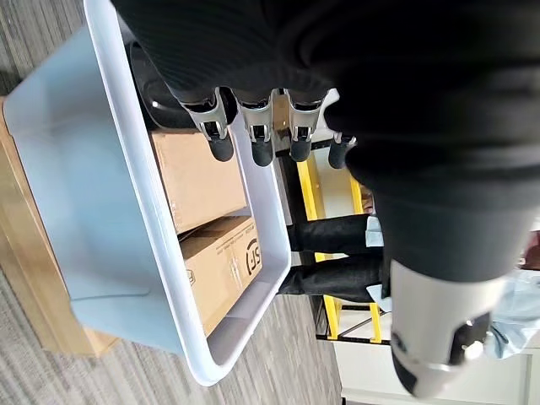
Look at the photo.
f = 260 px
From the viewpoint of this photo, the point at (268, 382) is 55.5 inches away.
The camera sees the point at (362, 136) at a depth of 2.4 inches.
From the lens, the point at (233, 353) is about 15.5 inches away.
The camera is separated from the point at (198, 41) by 2.8 inches.
